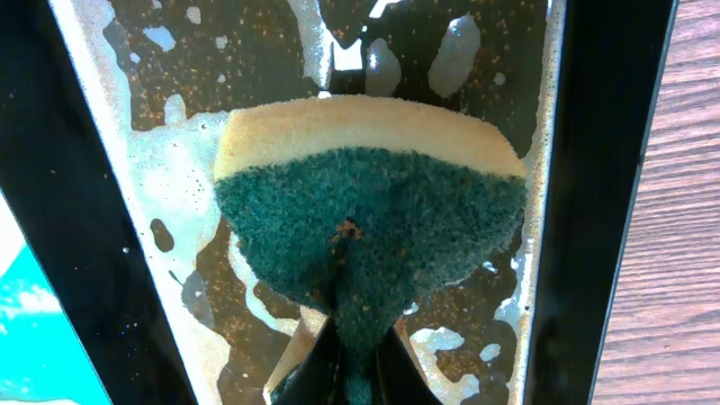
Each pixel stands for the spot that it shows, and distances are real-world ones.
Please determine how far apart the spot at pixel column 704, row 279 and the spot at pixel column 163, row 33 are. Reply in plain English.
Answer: About 22.6 centimeters, straight-line.
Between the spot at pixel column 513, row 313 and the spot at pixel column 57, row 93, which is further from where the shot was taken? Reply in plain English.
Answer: I'd go with the spot at pixel column 513, row 313.
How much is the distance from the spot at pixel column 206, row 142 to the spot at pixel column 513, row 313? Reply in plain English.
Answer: Estimated: 14.5 centimeters.
